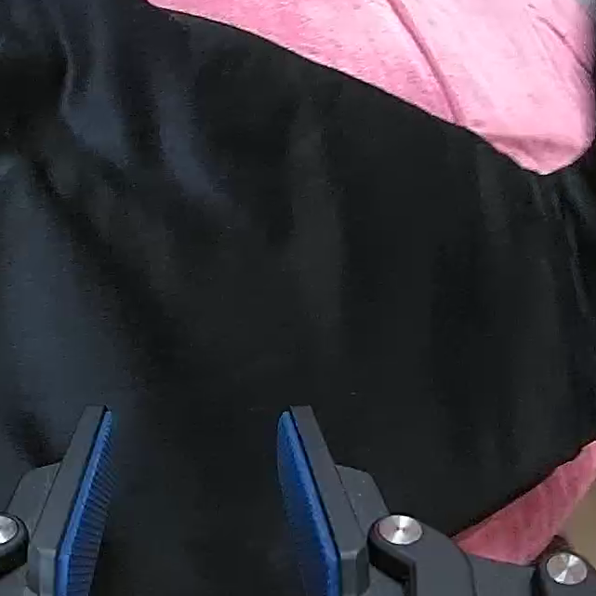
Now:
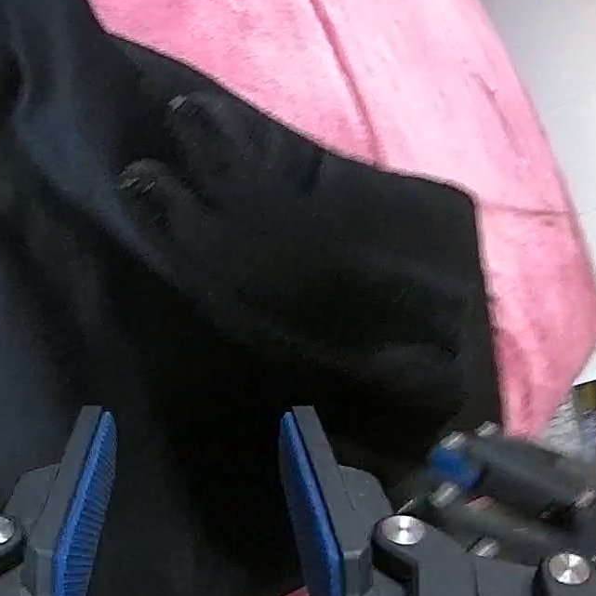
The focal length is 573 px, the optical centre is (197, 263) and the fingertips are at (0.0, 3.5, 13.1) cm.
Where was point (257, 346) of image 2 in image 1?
[342, 300]
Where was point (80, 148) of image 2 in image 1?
[135, 124]
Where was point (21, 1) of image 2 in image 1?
out of view
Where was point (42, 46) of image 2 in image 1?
[83, 28]
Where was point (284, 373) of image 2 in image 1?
[369, 326]
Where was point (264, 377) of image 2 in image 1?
[348, 333]
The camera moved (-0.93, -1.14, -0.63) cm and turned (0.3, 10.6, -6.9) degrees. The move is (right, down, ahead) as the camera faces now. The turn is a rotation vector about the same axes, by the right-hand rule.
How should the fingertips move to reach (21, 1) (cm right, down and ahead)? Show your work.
Same point in image 1: out of view, so can't triangulate
Estimated depth ~ 18.2 cm
Right of the camera ~ -6.2 cm
Down from the camera ~ -9.4 cm
From the fingertips = (right, down, depth) - fingertips = (-6.2, -9.4, 18.2) - (0.0, 3.5, 13.1) = (-6.2, -12.9, 5.1) cm
If I closed now, would that point be between the fingertips? no
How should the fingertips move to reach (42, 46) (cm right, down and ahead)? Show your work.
Same point in image 1: (83, 28)
Lens distortion: too large to triangulate
Estimated depth ~ 18.3 cm
Right of the camera ~ -5.4 cm
Down from the camera ~ -7.5 cm
From the fingertips = (right, down, depth) - fingertips = (-5.4, -7.5, 18.3) - (0.0, 3.5, 13.1) = (-5.4, -11.0, 5.2) cm
If I closed now, would that point be between the fingertips? no
